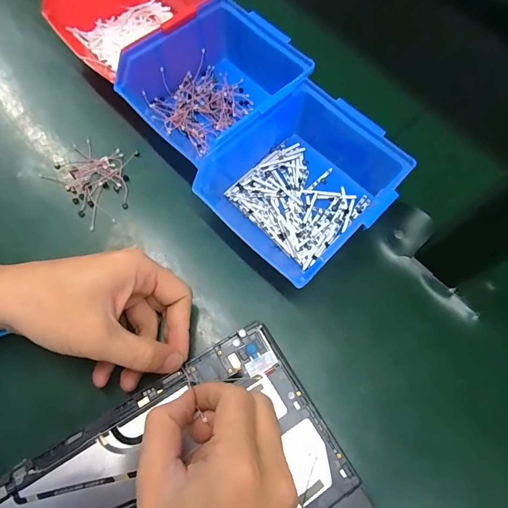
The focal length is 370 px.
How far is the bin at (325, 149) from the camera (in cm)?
31.1
